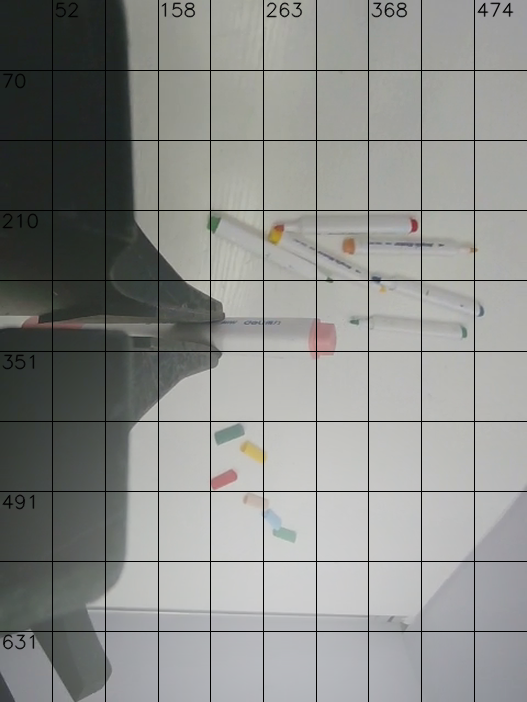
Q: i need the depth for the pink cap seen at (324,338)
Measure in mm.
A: 119 mm
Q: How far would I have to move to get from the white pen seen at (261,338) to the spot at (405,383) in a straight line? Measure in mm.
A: 338 mm
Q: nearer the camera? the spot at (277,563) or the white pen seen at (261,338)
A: The white pen seen at (261,338)
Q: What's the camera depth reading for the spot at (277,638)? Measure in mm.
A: 696 mm
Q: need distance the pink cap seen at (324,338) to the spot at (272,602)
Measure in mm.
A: 655 mm
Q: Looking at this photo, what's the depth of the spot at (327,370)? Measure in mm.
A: 412 mm
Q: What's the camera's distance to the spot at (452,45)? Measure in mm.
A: 275 mm
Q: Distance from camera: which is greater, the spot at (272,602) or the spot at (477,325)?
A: The spot at (272,602)
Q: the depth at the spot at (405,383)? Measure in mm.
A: 428 mm
